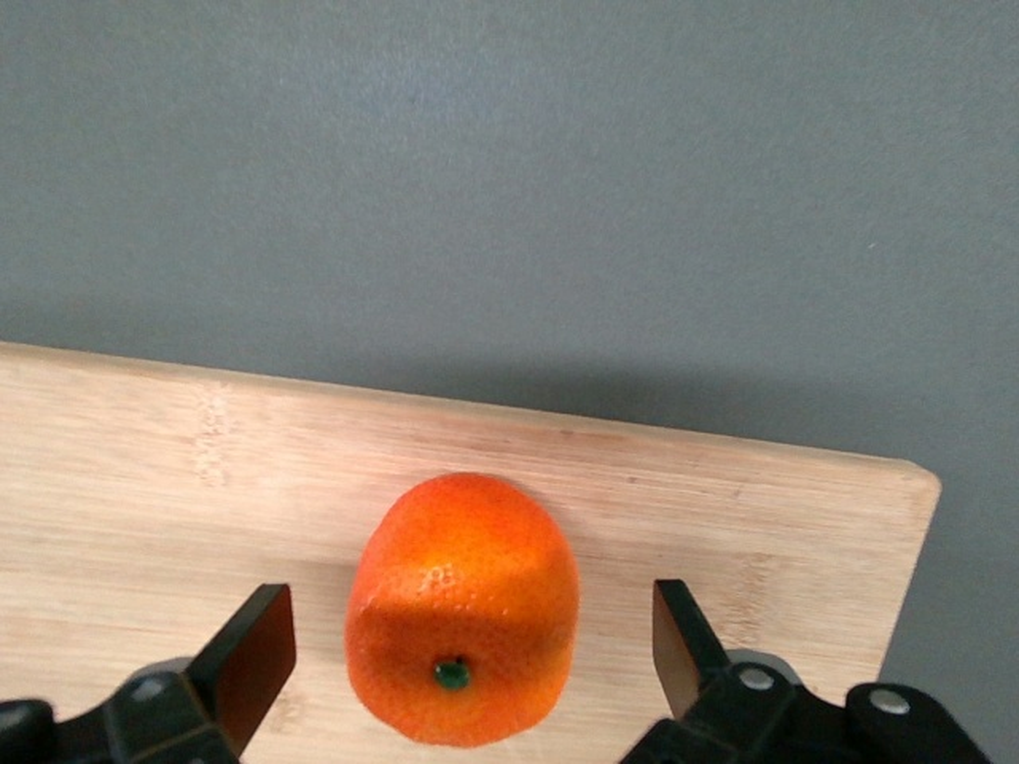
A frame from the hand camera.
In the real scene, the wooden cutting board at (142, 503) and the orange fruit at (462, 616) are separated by 4.8 inches, point to point.
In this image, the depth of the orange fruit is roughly 5.7 inches.
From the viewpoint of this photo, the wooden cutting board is 7.9 inches away.
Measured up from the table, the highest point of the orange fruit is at 3.0 inches.
